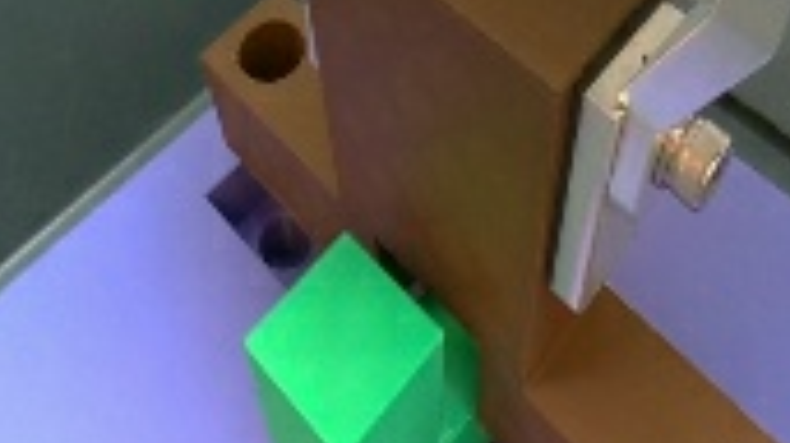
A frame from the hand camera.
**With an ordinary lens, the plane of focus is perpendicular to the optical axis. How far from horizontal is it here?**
About 40°

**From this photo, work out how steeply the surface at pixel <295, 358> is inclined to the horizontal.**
About 1°

